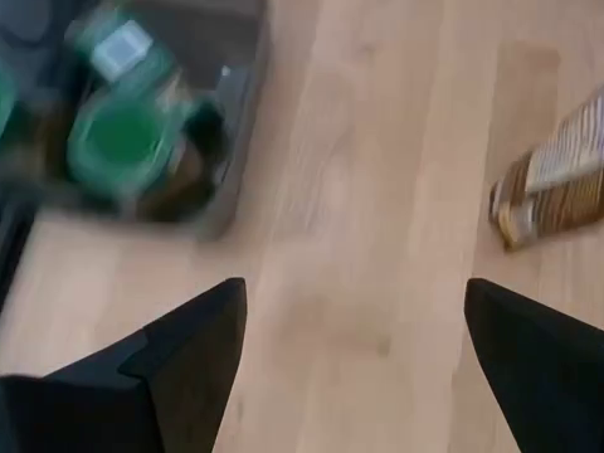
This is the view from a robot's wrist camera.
Query: If the camera had to face the green lid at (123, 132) squarely, which way would it rotate, left or right?
a: right b: left
Result: b
Query: Which way would a fan aimed from the brown packet at (551, 195) at the green lid push the air, right or left as seen by the camera?
a: right b: left
Result: b
